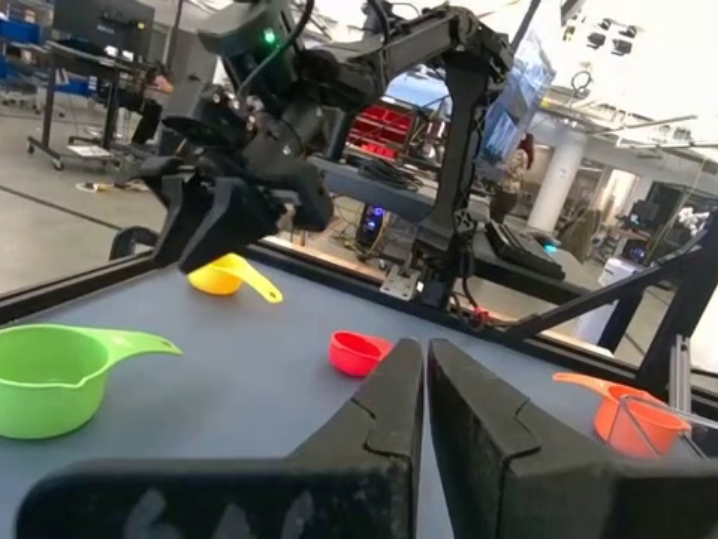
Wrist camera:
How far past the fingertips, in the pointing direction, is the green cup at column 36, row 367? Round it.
0.20 m.
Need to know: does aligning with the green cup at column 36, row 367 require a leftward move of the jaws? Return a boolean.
True
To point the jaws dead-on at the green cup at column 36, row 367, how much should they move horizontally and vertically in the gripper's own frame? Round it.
Left 0.26 m; down 0.13 m.
